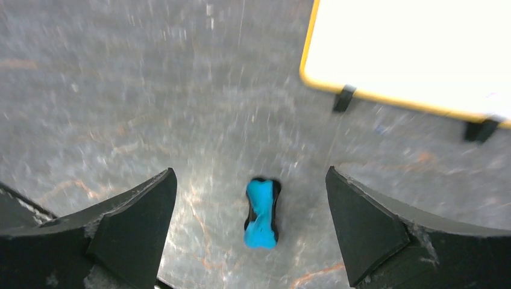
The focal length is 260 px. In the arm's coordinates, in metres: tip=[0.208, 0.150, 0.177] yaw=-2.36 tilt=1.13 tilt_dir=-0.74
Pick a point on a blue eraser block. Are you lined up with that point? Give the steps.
Blue eraser block: pixel (263, 189)
Spot straight below the gripper: (266, 191)
Gap right in the picture ~ -0.004 m
Gap up in the picture ~ 0.003 m
Picture right, in the arm's axes = (cos(yaw), sin(yaw)) = (cos(-2.36), sin(-2.36)) = (-0.710, -0.704)
Picture up, in the arm's axes = (-sin(yaw), cos(yaw)) = (0.704, -0.710)
Move = gap right * picture right + gap up * picture up = -0.004 * (-0.710, -0.704) + 0.003 * (0.704, -0.710) = (0.005, 0.001) m
Target = tip + move = (0.208, 0.150) + (0.005, 0.001) = (0.213, 0.151) m
Length of the move = sqrt(0.005**2 + 0.001**2) = 0.005 m
Lined up (within 0.02 m)? 0.005 < 0.02, so yes
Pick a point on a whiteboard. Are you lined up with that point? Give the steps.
Whiteboard: pixel (419, 52)
Spot straight below the gripper: (266, 191)
Gap right in the picture ~ 0.160 m
Gap up in the picture ~ 0.137 m
Picture right, in the arm's axes = (cos(yaw), sin(yaw)) = (cos(-2.36), sin(-2.36)) = (-0.710, -0.704)
Picture up, in the arm's axes = (-sin(yaw), cos(yaw)) = (0.704, -0.710)
Move = gap right * picture right + gap up * picture up = 0.160 * (-0.710, -0.704) + 0.137 * (0.704, -0.710) = (-0.017, -0.210) m
Target = tip + move = (0.208, 0.150) + (-0.017, -0.210) = (0.191, -0.060) m
Length of the move = sqrt((-0.017)**2 + (-0.210)**2) = 0.211 m
Lined up (within 0.02 m)? 0.211 >= 0.02, so no
